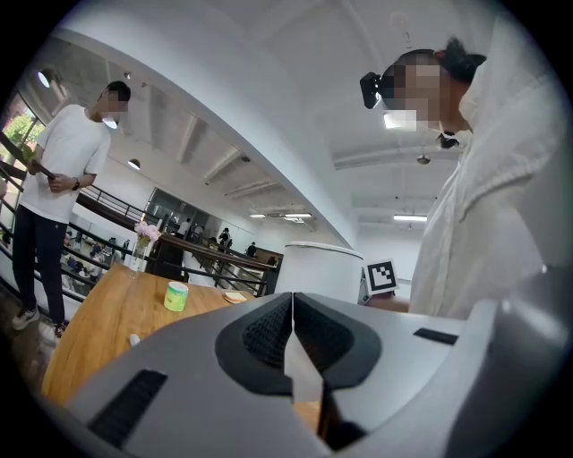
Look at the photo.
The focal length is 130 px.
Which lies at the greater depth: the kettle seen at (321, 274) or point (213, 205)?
point (213, 205)
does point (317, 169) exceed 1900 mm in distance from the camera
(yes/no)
yes
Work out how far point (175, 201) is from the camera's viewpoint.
approx. 453.9 cm
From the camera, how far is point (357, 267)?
approx. 16.5 cm
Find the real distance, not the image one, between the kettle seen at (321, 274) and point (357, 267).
approx. 5.5 cm
